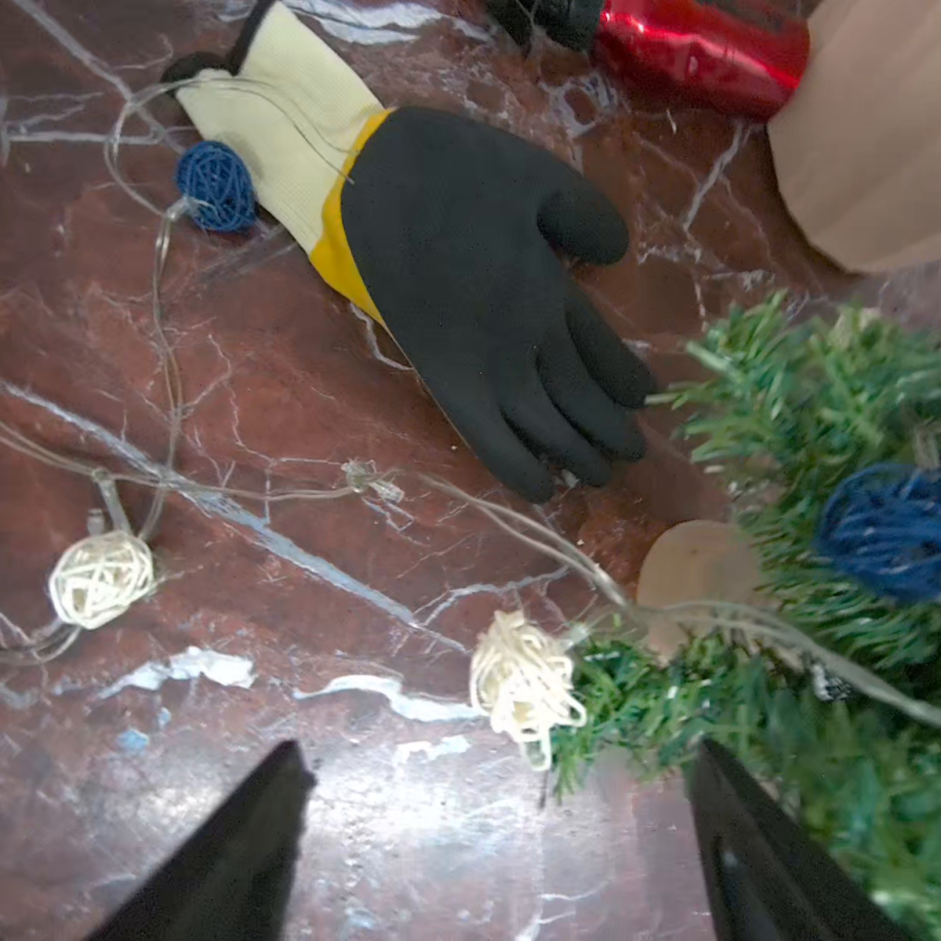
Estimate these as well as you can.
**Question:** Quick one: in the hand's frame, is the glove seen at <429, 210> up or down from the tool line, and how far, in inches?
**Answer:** 3.1 in up.

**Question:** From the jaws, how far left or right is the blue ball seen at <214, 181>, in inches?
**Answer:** 4.2 in to the left.

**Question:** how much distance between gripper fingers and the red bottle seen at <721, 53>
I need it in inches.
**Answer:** 12.8 in.

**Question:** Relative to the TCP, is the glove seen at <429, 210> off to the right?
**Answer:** No.

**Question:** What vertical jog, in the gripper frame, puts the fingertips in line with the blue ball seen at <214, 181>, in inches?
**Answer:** 3.5 in up.

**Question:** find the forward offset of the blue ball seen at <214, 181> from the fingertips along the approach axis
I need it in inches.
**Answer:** 6.4 in.

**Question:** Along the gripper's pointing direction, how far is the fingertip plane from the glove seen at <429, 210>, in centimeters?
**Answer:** 18.4 cm.

